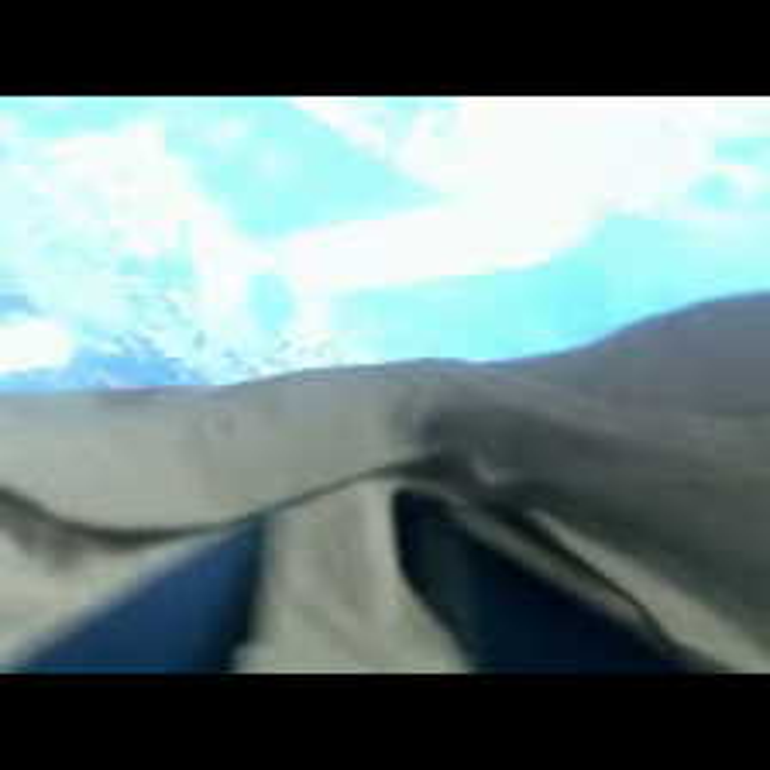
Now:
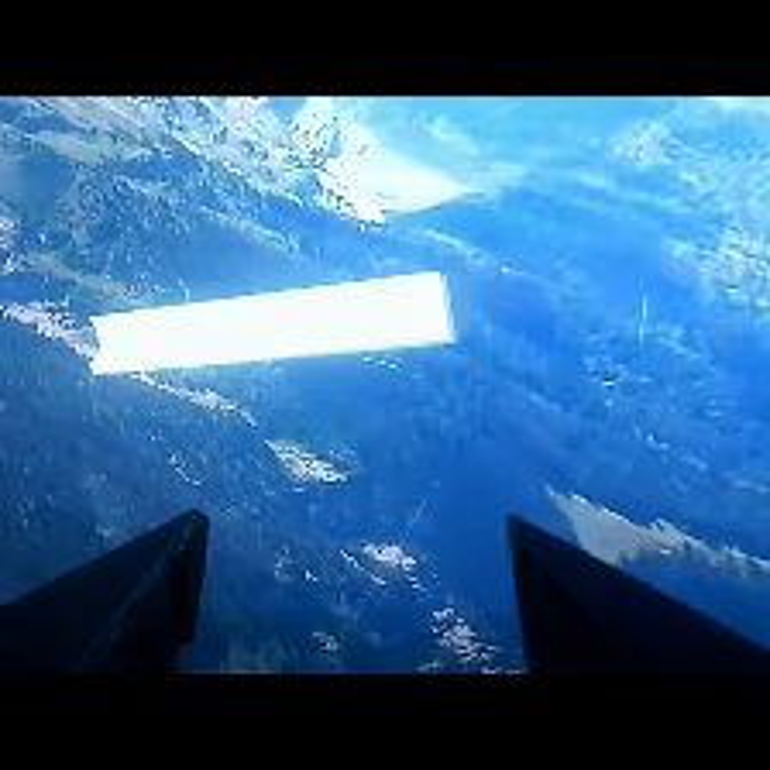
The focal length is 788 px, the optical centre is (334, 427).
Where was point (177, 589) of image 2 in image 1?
on the gripper
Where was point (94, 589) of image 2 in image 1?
on the gripper
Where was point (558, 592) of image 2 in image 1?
on the gripper
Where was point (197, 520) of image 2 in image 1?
on the gripper
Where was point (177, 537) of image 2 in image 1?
on the gripper
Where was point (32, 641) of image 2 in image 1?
on the gripper
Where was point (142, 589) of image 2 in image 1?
on the gripper
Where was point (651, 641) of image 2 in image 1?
on the gripper
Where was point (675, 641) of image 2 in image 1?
on the gripper
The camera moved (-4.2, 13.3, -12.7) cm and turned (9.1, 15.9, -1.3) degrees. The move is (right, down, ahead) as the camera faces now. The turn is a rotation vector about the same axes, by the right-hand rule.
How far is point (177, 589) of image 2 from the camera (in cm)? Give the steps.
In image 1: it moves with the camera, so can't triangulate
Depth by eye ≈ 14.6 cm
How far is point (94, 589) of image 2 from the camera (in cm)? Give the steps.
In image 1: it moves with the camera, so can't triangulate
Depth by eye ≈ 12.1 cm
